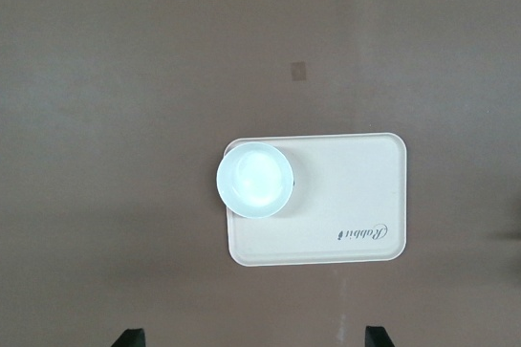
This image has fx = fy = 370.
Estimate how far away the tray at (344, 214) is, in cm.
63.9
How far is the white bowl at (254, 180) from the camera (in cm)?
58.9
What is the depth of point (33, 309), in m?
0.659
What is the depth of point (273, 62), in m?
0.602
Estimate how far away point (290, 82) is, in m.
0.607
